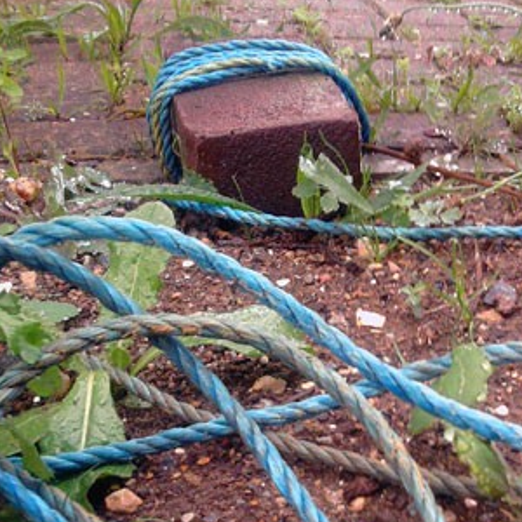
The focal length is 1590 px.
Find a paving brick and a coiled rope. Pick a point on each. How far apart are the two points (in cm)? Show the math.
Paving brick: at (265, 134), depth ~ 84.4 cm
Coiled rope: at (228, 70), depth ~ 88.0 cm
Offset across the image ~ 4.6 cm
Depth offset = 88.0 - 84.4 = 3.6 cm
Straight-line distance = sqrt(offset across the image**2 + depth offset**2) = sqrt(4.6**2 + 3.6**2) = 5.8 cm
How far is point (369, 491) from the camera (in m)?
0.650
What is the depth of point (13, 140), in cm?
93.5
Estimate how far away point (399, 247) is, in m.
0.837
